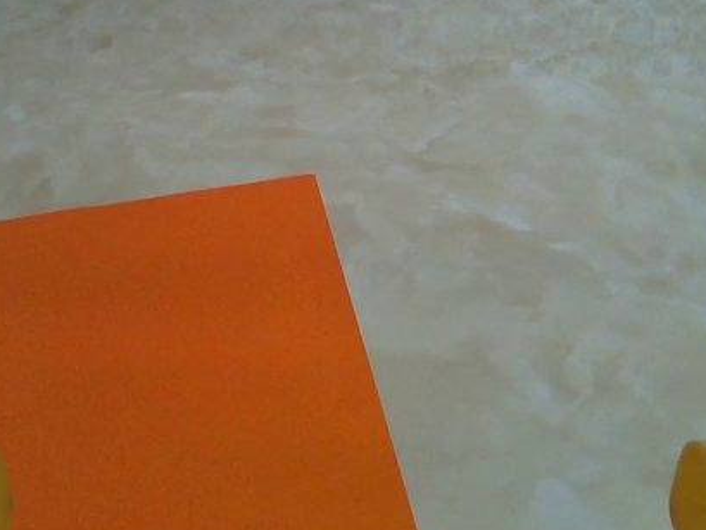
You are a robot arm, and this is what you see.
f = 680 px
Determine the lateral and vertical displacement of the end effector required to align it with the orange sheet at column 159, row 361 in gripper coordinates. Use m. Left 0.057 metres, then down 0.060 metres.
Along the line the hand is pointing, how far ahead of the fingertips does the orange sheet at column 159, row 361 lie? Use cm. 10.5 centimetres.
